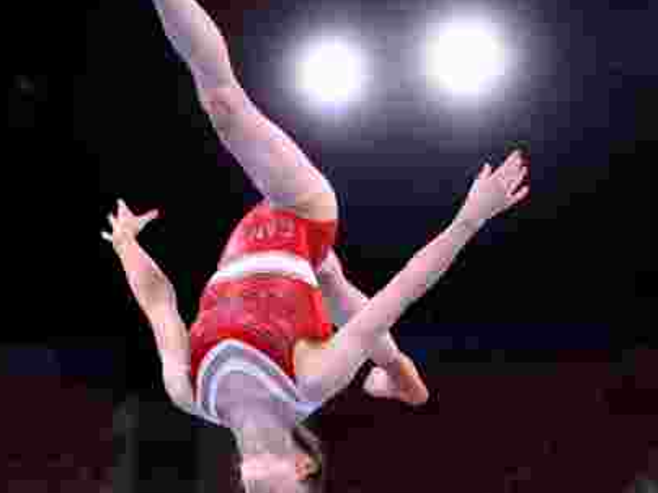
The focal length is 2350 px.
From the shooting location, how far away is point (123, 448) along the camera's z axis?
878 inches

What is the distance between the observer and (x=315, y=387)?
21.8 feet

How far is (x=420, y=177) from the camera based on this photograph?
21.2 meters

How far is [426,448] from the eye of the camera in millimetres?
21853

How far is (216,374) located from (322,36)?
13.4 m

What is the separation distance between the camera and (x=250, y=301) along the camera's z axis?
268 inches

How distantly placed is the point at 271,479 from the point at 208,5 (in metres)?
12.9

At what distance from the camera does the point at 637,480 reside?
19.4 metres

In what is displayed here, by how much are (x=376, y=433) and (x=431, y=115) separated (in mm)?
3534

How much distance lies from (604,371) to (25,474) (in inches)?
231

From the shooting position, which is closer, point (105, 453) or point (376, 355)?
point (376, 355)

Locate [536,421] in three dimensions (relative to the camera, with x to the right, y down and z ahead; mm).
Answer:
(1950, 1652, 22150)

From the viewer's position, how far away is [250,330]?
21.9ft

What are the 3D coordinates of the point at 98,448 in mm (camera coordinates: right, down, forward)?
(-2193, 1920, 22286)

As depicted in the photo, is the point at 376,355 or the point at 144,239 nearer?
the point at 376,355

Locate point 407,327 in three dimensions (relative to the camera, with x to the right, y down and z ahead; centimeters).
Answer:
(81, 84, 2442)

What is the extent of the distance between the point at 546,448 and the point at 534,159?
263cm

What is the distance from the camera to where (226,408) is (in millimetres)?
6762

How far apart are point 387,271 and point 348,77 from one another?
3.52 m

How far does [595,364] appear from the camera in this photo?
23.6 meters
